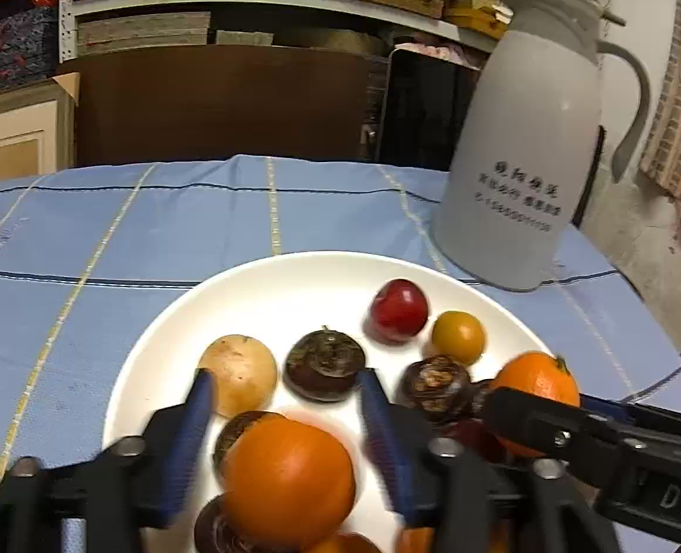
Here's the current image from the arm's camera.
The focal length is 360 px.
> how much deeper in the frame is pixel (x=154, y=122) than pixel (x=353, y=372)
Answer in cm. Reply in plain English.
The front-to-back separation from pixel (x=353, y=372) back to pixel (x=154, y=122) is 64.8 centimeters.
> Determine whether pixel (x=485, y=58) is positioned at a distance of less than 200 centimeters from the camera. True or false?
true
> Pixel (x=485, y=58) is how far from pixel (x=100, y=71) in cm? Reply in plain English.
Measured point to point, pixel (x=100, y=71) and pixel (x=485, y=58) are 122.3 centimeters apart.
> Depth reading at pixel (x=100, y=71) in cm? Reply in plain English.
Seen from the camera, pixel (x=100, y=71) lies at a depth of 71.1 centimeters.
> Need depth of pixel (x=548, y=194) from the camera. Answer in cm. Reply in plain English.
The camera is separated from pixel (x=548, y=194) by 27.6 centimeters.
